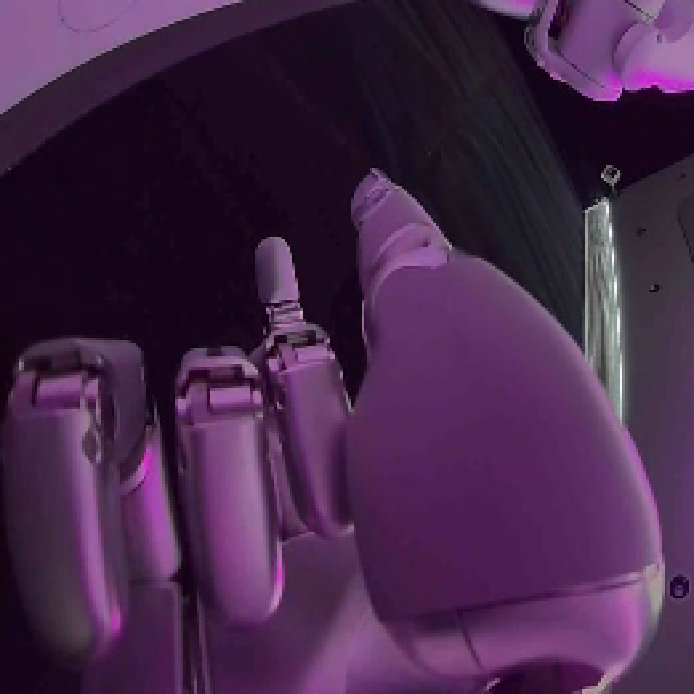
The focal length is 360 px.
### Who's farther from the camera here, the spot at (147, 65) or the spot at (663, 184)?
spot at (663, 184)

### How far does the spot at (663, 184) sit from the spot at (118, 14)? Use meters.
3.291

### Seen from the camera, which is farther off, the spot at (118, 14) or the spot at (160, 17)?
spot at (160, 17)

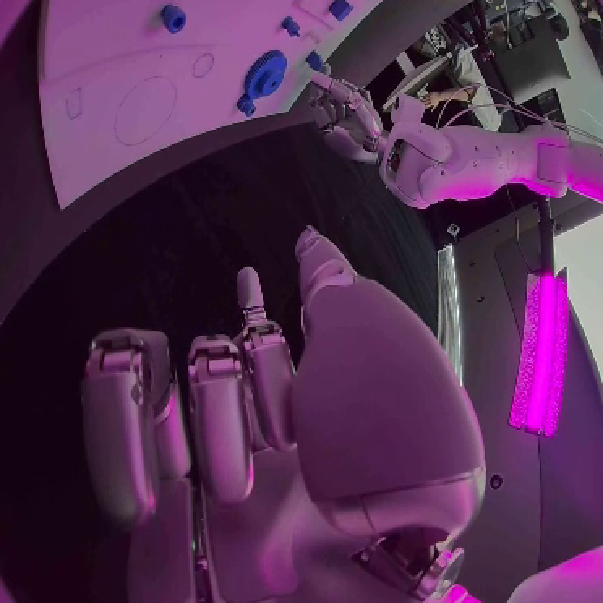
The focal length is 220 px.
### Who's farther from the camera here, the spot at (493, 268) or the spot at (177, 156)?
spot at (493, 268)

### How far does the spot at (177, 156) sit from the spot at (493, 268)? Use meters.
2.724

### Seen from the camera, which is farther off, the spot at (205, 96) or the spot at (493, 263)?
spot at (493, 263)

